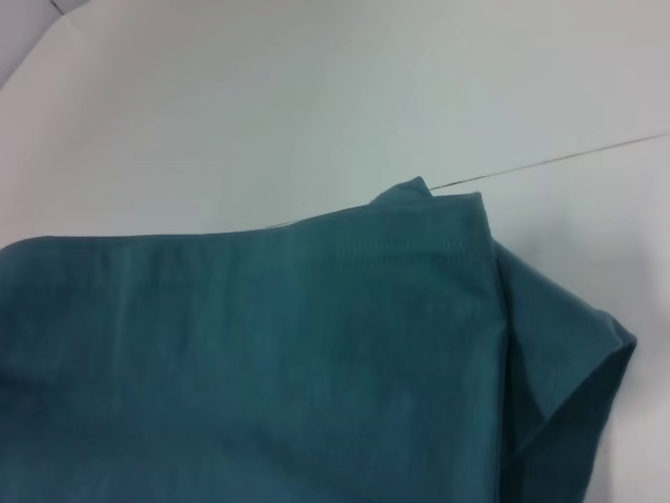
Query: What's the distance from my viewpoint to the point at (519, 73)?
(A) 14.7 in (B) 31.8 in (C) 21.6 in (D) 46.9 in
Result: A
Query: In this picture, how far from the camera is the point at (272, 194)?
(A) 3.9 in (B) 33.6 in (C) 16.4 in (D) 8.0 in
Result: C
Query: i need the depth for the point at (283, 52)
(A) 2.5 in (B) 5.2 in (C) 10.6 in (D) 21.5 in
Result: D
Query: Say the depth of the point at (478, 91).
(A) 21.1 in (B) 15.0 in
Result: B
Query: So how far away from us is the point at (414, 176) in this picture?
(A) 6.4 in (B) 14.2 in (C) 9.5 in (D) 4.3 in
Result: B
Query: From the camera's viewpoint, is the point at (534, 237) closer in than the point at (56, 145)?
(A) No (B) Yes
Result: B
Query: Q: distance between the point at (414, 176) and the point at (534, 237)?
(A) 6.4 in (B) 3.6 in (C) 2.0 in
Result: B
